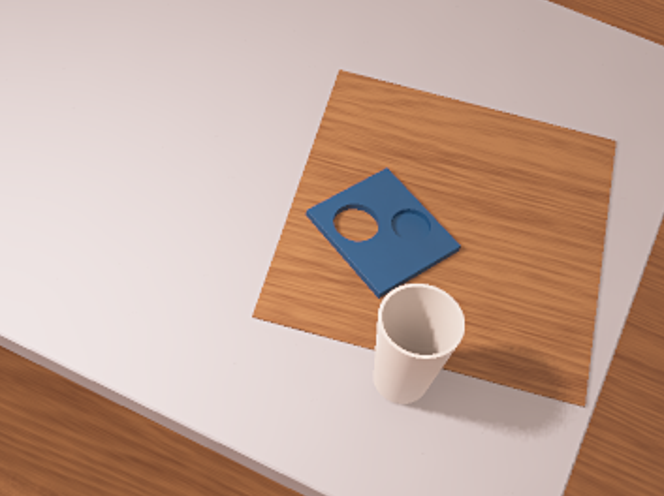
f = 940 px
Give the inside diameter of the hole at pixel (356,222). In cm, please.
5
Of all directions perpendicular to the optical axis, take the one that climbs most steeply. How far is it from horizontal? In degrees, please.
36
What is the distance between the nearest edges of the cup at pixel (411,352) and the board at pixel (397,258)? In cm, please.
6
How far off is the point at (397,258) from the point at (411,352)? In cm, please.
11
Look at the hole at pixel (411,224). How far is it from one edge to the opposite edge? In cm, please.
4
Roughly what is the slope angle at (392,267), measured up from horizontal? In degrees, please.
0
